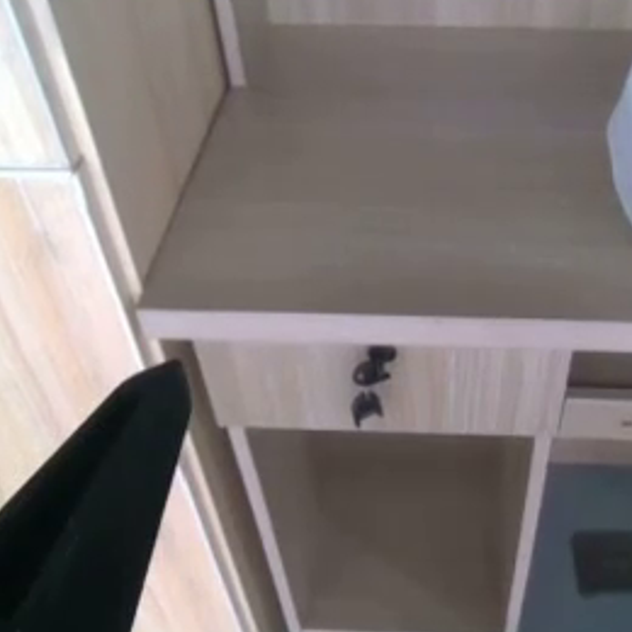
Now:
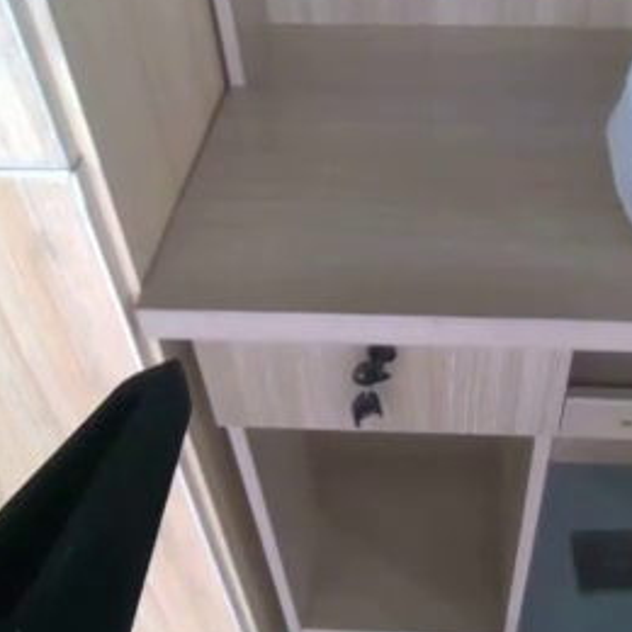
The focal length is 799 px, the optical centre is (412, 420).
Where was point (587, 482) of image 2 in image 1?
[586, 483]
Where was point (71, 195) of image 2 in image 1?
[73, 196]
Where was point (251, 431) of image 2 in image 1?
[251, 431]
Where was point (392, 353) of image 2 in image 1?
[392, 353]
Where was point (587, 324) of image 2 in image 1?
[586, 325]
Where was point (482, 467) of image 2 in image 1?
[482, 468]
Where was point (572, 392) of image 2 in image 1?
[572, 393]
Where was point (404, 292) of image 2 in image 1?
[404, 293]
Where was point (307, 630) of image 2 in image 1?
[307, 631]
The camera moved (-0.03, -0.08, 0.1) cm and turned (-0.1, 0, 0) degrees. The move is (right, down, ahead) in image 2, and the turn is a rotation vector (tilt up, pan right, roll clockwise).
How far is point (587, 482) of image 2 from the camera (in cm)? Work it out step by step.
Same point in image 1: (586, 483)
Lens distortion: small
Without the rotation = (586, 483) rotated by (0.1, 0, 0) degrees = (586, 482)
Parallax in x = 586 - 587 = -1 px, too small to triangulate
Depth by eye ≈ 118.9 cm
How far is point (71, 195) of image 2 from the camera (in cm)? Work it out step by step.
Same point in image 1: (73, 196)
Lens distortion: small
Without the rotation = (73, 196) rotated by (0.1, 0, 0) degrees = (73, 194)
Parallax in x = 73 - 71 = 2 px, too small to triangulate
Depth by eye ≈ 47.2 cm
